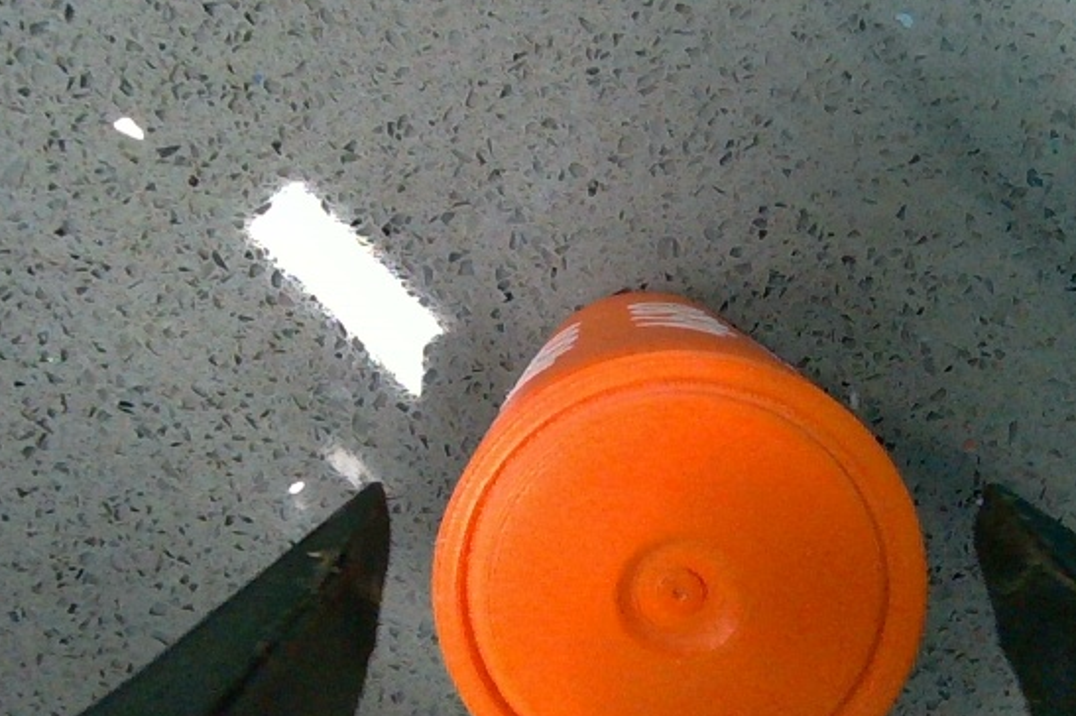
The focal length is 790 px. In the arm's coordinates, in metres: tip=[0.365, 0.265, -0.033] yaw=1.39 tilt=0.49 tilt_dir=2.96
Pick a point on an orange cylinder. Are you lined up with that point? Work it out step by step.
Orange cylinder: pixel (681, 583)
Going straight down, the gripper lands at: (664, 503)
Gap right in the image ~ 0.000 m
Gap up in the image ~ 0.001 m
Image right, in the arm's axes = (cos(yaw), sin(yaw)) = (cos(1.39), sin(1.39)) = (0.180, 0.984)
Image up, in the arm's axes = (-sin(yaw), cos(yaw)) = (-0.984, 0.180)
Move = gap right * image right + gap up * image up = 0.000 * (0.180, 0.984) + 0.001 * (-0.984, 0.180) = (-0.001, 0.000) m
New position = tip + move = (0.365, 0.265) + (-0.001, 0.000) = (0.364, 0.265) m
Distance to move = sqrt((-0.001)**2 + 0.000**2) = 0.001 m
Lined up (within 0.02 m)? 0.001 < 0.02, so yes
